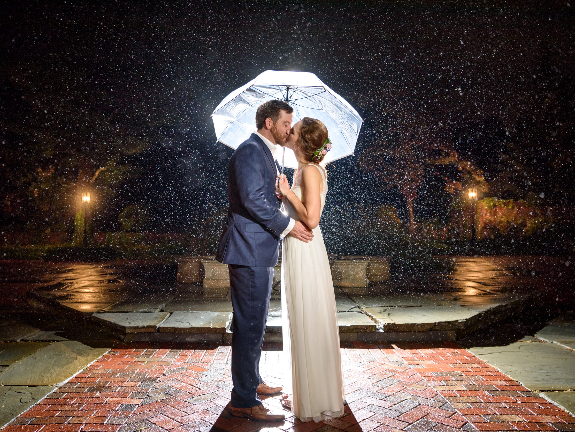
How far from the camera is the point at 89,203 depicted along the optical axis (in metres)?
20.4

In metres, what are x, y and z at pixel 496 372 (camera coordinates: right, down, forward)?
(1.80, 1.35, 3.45)

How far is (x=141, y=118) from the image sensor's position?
17600mm

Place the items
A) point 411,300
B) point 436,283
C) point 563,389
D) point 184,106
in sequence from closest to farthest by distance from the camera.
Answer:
point 563,389, point 411,300, point 436,283, point 184,106

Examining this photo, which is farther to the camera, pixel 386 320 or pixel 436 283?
pixel 436 283

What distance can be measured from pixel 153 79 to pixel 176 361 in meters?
15.9

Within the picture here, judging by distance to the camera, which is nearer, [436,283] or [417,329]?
[417,329]

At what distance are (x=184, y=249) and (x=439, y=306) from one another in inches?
594

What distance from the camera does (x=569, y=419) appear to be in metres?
2.62

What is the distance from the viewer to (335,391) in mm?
2542

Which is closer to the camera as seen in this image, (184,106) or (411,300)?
(411,300)

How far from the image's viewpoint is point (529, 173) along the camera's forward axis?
17580 mm

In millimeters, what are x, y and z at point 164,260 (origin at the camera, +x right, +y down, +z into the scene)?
(-4744, 1725, 14933)

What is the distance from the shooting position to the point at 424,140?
1819cm

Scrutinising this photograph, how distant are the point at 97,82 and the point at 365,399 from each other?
18.0 meters

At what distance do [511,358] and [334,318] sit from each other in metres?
2.42

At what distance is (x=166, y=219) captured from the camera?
23517 mm

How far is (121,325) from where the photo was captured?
435cm

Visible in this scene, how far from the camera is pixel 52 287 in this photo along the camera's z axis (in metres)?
7.32

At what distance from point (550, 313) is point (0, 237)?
2435 cm

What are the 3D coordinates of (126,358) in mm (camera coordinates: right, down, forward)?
(-1560, 1376, 3726)

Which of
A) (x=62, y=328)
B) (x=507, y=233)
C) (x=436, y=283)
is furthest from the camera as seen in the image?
(x=507, y=233)

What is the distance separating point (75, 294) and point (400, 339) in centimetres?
533
